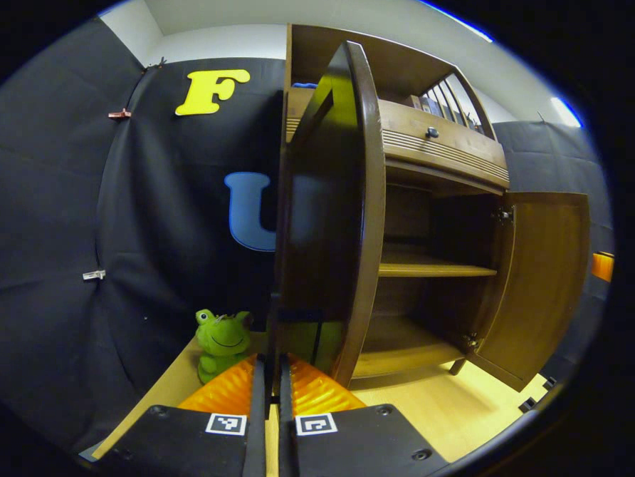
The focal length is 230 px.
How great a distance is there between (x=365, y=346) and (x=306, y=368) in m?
0.565

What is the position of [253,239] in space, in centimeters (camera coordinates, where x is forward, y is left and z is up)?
(75.7, 22.0, -0.2)

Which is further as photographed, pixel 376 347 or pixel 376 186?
pixel 376 347

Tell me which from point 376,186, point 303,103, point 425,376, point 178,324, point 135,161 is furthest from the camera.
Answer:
point 178,324

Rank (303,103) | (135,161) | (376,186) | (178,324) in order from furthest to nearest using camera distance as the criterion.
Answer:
(178,324) > (135,161) > (303,103) > (376,186)

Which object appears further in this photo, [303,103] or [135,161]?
[135,161]

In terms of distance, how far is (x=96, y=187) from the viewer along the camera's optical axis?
0.482 m

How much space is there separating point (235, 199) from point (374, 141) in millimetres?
704

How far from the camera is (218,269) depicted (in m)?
0.753

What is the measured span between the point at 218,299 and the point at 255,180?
0.514 metres

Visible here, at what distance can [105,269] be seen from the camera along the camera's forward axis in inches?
21.40

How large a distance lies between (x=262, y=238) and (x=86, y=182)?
0.676 metres

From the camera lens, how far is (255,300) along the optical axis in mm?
790

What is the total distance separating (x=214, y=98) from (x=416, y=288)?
1157 millimetres

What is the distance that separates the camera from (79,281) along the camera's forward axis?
1.323 ft

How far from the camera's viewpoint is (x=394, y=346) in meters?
0.577

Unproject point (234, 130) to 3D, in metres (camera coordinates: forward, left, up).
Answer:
(0.718, 0.285, 0.465)

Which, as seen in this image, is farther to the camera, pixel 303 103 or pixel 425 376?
pixel 425 376

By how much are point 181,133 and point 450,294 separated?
114.7 centimetres

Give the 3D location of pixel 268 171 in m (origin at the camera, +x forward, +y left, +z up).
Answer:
(0.757, 0.166, 0.270)

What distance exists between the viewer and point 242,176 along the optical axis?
72.9 cm

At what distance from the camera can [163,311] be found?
699 mm

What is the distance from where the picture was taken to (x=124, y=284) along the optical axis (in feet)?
1.988
